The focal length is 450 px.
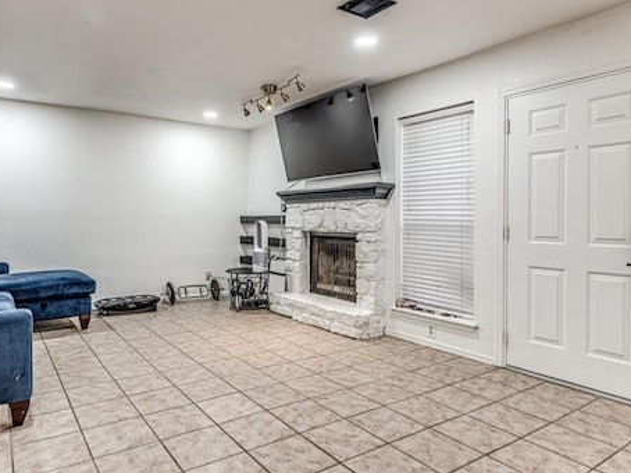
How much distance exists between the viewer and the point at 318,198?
5.11 m

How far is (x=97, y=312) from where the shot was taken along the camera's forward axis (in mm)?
5138

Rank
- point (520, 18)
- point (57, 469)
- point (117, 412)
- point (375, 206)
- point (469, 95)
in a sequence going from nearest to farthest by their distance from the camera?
point (57, 469)
point (117, 412)
point (520, 18)
point (469, 95)
point (375, 206)

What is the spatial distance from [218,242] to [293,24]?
3936mm

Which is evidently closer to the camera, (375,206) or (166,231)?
(375,206)

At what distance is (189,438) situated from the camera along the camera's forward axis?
229cm

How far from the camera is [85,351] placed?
375cm

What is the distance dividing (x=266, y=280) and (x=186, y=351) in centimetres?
220

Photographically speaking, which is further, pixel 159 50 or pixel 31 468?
pixel 159 50

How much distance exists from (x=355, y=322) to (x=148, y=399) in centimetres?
214

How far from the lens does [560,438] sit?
251 centimetres

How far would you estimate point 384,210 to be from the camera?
4.54 metres

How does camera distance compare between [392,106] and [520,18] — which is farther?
[392,106]

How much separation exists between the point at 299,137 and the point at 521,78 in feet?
8.09

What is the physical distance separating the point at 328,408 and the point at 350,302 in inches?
87.7

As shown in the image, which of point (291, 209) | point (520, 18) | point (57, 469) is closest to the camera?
point (57, 469)

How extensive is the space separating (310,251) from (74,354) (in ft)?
9.29

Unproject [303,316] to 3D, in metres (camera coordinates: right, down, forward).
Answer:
(-0.15, 0.88, 5.00)

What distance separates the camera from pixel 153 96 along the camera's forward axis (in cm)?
483

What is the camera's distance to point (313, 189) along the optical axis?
5.22 metres

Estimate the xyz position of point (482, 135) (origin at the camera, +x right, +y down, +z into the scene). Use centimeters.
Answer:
(131, -80, 374)

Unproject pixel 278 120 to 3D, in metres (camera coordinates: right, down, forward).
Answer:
(-0.47, -1.42, 5.49)

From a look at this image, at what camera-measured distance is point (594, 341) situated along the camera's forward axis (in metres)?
3.16
